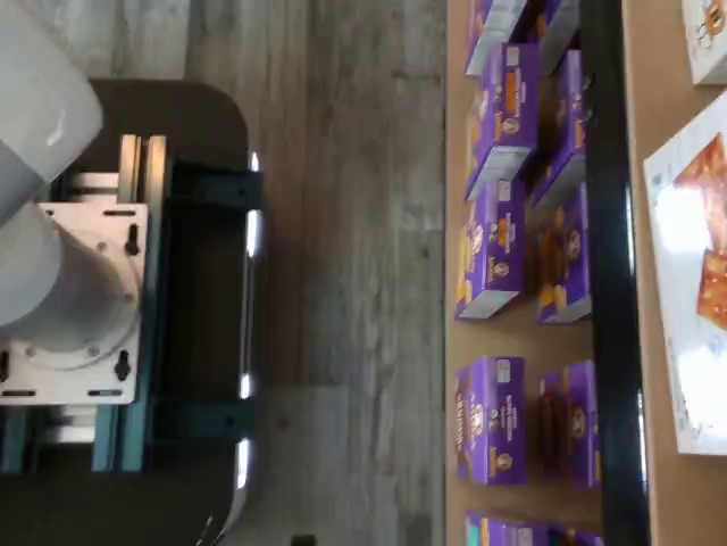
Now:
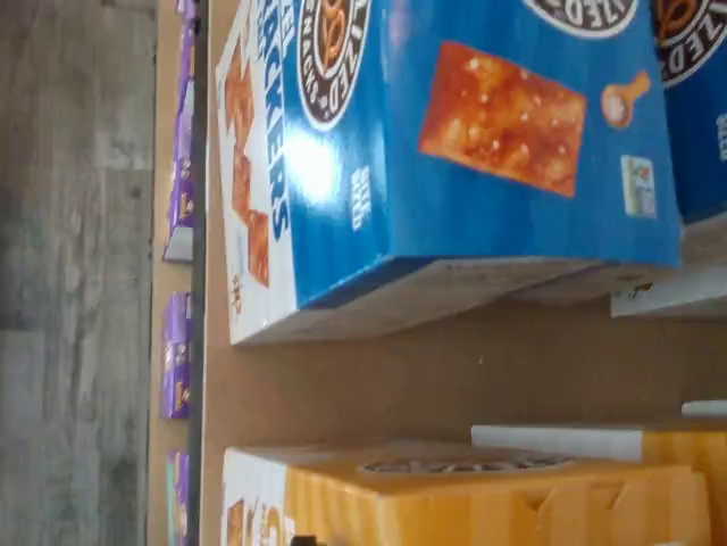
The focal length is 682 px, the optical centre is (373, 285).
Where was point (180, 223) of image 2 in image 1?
[490, 287]
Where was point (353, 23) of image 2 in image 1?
out of view
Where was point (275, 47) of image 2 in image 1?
out of view
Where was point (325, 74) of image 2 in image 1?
out of view
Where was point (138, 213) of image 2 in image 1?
[427, 272]
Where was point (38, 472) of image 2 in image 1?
[343, 522]
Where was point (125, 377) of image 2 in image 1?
[419, 433]
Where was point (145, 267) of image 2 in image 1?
[436, 325]
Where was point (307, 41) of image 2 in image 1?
out of view
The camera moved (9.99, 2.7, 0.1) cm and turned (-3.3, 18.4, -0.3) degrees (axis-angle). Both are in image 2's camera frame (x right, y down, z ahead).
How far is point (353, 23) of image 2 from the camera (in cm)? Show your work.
In image 1: out of view, so can't triangulate
Depth ≈ 16.1 cm
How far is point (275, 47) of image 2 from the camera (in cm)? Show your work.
In image 1: out of view, so can't triangulate
Depth ≈ 22.4 cm
